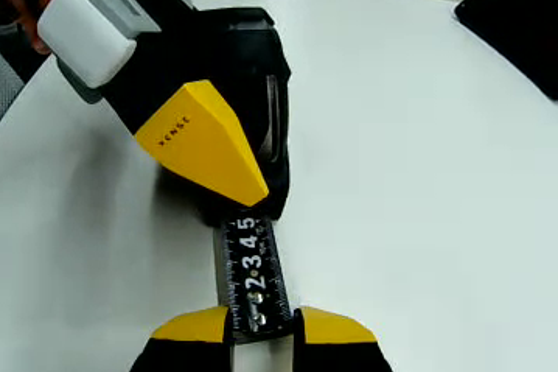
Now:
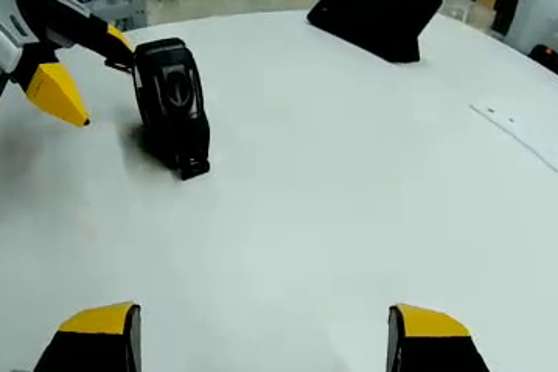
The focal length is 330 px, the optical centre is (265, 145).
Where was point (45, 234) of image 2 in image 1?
[21, 269]
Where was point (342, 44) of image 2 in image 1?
[494, 57]
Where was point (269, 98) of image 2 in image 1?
[396, 123]
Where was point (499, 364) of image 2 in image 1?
out of view
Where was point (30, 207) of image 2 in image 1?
[18, 219]
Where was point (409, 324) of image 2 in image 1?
on the gripper
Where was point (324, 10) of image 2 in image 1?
[474, 6]
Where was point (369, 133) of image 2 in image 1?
[520, 218]
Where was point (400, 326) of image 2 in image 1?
on the gripper
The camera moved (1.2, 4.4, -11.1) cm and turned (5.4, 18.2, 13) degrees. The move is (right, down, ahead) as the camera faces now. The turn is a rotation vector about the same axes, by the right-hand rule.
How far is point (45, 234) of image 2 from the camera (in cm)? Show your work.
Same point in image 1: (21, 269)
Lens distortion: too large to triangulate
Depth ≈ 18.8 cm
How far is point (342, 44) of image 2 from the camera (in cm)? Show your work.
Same point in image 1: (494, 57)
Lens distortion: too large to triangulate
Depth ≈ 51.4 cm
